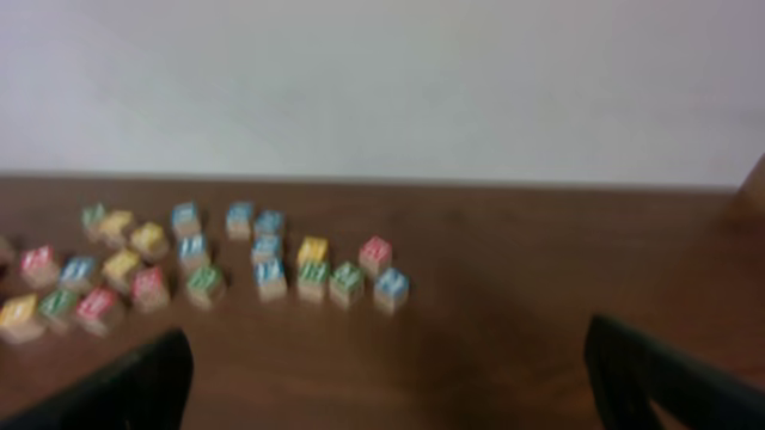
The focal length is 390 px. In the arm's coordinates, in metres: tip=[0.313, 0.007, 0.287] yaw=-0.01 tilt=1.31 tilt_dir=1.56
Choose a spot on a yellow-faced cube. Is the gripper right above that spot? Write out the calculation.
Yellow-faced cube: pixel (314, 246)
Going straight down, the gripper lands: below the picture
Gap right in the picture ≈ -0.082 m
Gap up in the picture ≈ 0.289 m
Picture right, in the arm's axes = (cos(yaw), sin(yaw)) = (cos(-0.01), sin(-0.01)) = (1.000, -0.010)
Picture up, in the arm's axes = (-sin(yaw), cos(yaw)) = (0.010, 1.000)
Move = gap right × picture right + gap up × picture up = -0.082 × (1.000, -0.010) + 0.289 × (0.010, 1.000) = (-0.079, 0.290) m
Target = tip + move = (0.313, 0.007) + (-0.079, 0.290) = (0.234, 0.297) m
Length of the move = √((-0.079)² + 0.290²) = 0.301 m
Lined up (within 0.02 m)? 0.301 ≥ 0.02, so no
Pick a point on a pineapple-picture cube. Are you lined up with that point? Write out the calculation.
Pineapple-picture cube: pixel (314, 270)
Going straight down, the gripper lands: below the picture
Gap right in the picture ≈ -0.077 m
Gap up in the picture ≈ 0.251 m
Picture right, in the arm's axes = (cos(yaw), sin(yaw)) = (cos(-0.01), sin(-0.01)) = (1.000, -0.010)
Picture up, in the arm's axes = (-sin(yaw), cos(yaw)) = (0.010, 1.000)
Move = gap right × picture right + gap up × picture up = -0.077 × (1.000, -0.010) + 0.251 × (0.010, 1.000) = (-0.074, 0.252) m
Target = tip + move = (0.313, 0.007) + (-0.074, 0.252) = (0.239, 0.259) m
Length of the move = √((-0.074)² + 0.252²) = 0.263 m
Lined up (within 0.02 m)? 0.263 ≥ 0.02, so no
